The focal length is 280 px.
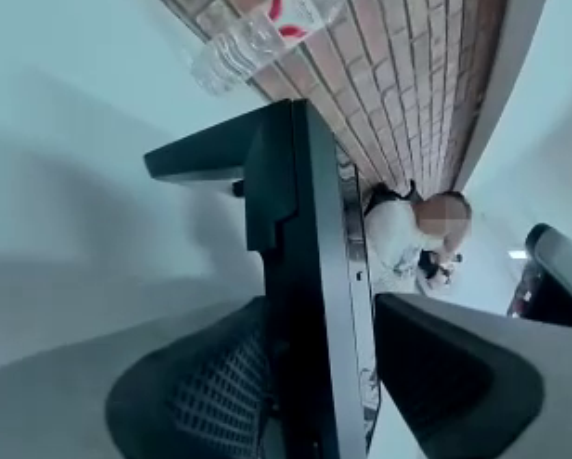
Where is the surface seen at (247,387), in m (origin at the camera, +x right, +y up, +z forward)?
(-0.014, -0.057, 0.099)

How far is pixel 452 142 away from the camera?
4.215 feet

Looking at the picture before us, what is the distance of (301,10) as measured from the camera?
233 millimetres

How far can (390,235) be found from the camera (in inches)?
45.98

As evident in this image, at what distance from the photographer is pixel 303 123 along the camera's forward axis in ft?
0.344

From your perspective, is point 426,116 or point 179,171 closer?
point 179,171

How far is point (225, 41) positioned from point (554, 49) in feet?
3.326

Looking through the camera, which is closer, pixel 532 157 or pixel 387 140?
pixel 387 140

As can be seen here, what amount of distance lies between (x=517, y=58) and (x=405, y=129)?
1.497 ft

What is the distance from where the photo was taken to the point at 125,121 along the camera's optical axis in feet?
0.562

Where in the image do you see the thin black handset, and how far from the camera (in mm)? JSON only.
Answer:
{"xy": [305, 303], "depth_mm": 106}

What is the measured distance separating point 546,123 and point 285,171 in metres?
2.354

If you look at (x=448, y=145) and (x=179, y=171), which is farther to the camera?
(x=448, y=145)

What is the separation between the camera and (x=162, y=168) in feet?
0.489

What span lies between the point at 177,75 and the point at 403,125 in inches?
34.14

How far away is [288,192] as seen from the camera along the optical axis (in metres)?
0.108

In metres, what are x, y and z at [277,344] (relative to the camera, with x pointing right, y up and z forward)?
(-0.004, -0.048, 0.118)

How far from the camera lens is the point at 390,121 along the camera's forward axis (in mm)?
839
